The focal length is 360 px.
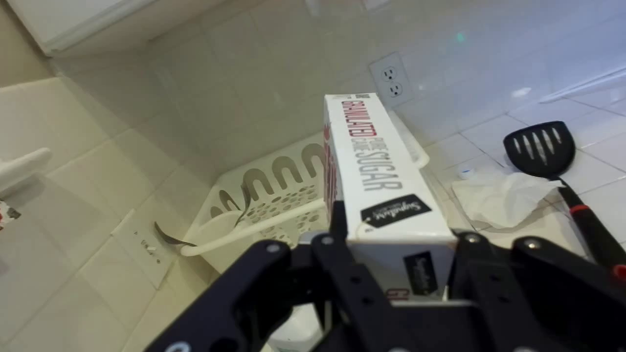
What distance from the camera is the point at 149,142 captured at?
71.5cm

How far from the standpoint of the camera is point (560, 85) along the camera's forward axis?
85.3 cm

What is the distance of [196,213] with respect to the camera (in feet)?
2.521

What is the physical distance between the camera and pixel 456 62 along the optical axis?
2.770ft

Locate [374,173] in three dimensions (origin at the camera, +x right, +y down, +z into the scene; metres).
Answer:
(0.027, -0.002, 0.164)

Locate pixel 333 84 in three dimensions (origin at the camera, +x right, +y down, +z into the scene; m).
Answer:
(0.043, -0.229, 0.869)

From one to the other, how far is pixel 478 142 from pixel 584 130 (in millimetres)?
193

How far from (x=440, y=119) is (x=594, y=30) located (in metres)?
0.375

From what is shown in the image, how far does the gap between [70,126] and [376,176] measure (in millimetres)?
548

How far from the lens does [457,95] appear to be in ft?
2.866

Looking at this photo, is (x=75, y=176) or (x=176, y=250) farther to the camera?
(x=176, y=250)

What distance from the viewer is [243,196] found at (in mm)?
934

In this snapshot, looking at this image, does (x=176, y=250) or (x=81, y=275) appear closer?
(x=81, y=275)

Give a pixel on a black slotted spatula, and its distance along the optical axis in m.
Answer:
(571, 197), 0.496 m

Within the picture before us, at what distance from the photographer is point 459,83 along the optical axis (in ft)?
2.831

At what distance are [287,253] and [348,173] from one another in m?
0.060

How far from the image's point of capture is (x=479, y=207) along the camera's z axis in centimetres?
58.1

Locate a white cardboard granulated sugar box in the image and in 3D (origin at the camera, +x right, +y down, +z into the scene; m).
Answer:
[376, 171], at (0.028, -0.003, 0.166)

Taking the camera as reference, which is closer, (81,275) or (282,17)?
(81,275)
